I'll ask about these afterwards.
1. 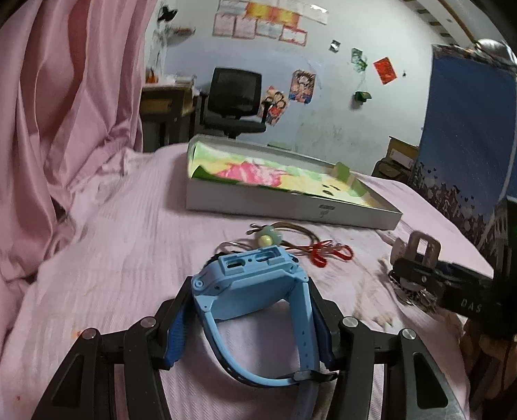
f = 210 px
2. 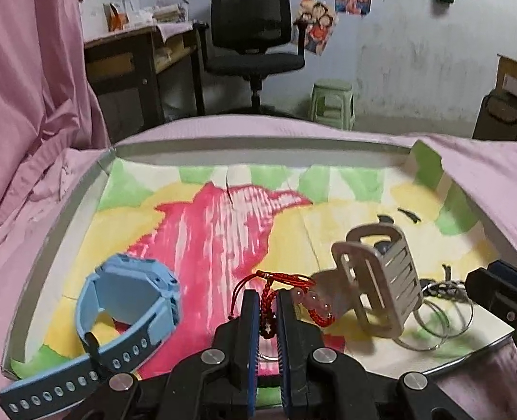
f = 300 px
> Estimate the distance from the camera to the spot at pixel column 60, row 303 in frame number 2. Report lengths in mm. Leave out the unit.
161
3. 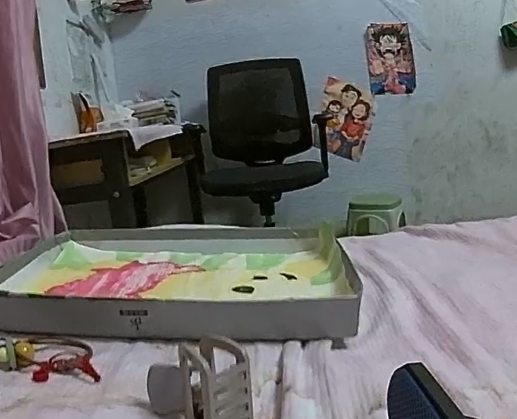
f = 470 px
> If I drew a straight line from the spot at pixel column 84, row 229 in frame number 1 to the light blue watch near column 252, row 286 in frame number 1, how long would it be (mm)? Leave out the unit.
186
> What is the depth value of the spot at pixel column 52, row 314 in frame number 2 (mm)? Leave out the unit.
150
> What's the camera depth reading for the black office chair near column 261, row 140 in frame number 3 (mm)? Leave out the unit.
2088
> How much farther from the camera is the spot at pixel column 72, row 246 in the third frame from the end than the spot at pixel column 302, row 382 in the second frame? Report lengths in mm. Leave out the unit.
64
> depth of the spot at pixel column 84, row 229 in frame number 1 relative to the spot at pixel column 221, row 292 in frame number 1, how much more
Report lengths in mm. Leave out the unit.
79
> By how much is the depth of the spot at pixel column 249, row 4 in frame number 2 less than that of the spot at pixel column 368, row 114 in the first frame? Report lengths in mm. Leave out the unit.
781
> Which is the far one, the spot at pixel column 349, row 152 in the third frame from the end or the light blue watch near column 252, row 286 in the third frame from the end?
spot at pixel column 349, row 152 in the third frame from the end
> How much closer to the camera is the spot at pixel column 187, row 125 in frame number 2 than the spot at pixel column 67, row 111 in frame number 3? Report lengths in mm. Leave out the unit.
1243
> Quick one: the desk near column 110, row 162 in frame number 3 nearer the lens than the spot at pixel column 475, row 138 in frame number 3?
Yes
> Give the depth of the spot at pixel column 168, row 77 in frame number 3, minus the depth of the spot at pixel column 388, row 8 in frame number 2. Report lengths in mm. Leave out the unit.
700
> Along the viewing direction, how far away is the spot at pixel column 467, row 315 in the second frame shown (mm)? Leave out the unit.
159
